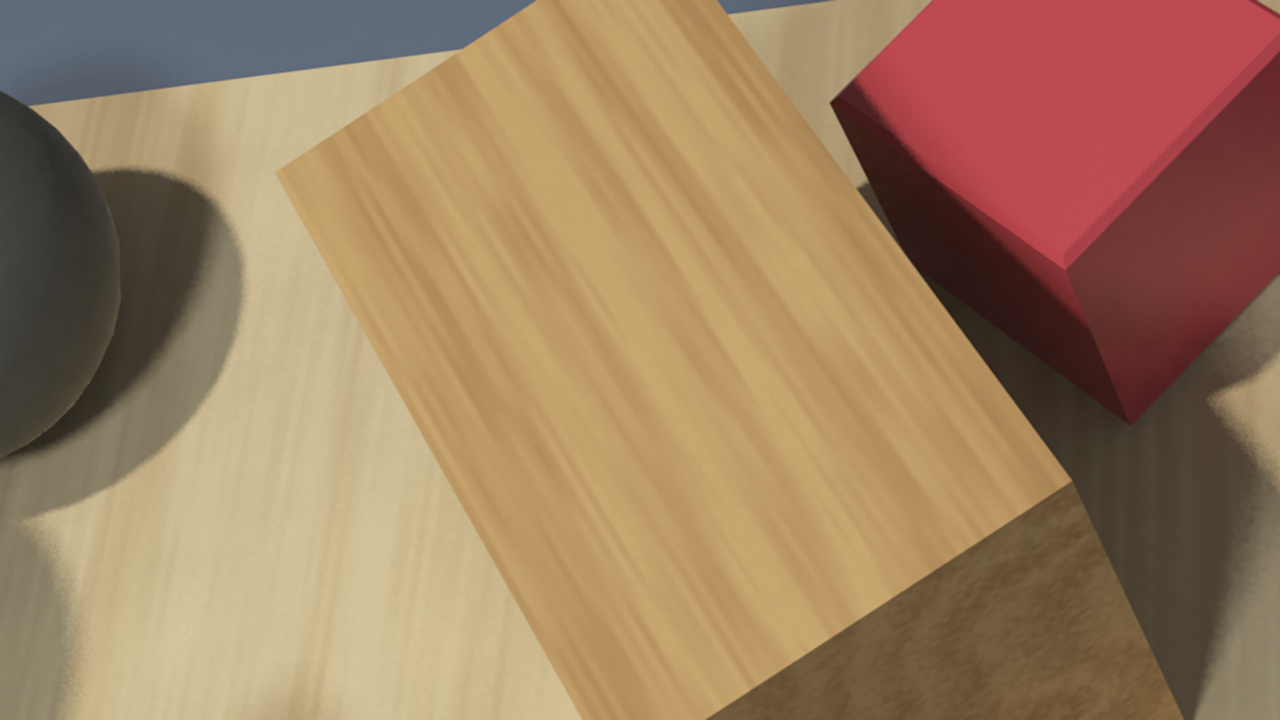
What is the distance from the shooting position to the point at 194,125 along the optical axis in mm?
491

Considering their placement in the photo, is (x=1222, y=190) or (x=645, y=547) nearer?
(x=645, y=547)

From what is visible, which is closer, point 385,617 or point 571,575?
point 571,575

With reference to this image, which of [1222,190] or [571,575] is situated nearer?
[571,575]

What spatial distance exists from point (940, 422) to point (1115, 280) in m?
0.058

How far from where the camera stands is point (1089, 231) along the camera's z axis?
1.210 ft

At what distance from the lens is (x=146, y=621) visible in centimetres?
44.4

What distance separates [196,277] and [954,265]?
5.23 inches

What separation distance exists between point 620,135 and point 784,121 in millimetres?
21

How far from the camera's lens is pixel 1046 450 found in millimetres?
324

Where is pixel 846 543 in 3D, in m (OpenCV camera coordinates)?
(0.023, 0.020, 0.326)

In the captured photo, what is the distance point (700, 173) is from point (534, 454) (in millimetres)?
41

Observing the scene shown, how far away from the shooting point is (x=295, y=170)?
38.1cm

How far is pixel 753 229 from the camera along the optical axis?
35.2cm

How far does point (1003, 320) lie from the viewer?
1.350ft

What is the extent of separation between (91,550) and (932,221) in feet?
0.474

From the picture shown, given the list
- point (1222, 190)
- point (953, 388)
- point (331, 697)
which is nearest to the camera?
point (953, 388)

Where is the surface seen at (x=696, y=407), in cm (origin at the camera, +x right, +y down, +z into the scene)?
(0.7, 0.6, 34.2)

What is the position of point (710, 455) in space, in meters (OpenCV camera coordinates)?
(0.008, 0.011, 0.338)

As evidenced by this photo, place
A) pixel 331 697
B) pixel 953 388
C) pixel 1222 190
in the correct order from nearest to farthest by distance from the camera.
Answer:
1. pixel 953 388
2. pixel 1222 190
3. pixel 331 697

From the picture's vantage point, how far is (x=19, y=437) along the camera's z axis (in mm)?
445

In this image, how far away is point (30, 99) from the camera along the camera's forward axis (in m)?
0.508

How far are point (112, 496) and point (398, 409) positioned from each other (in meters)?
0.049
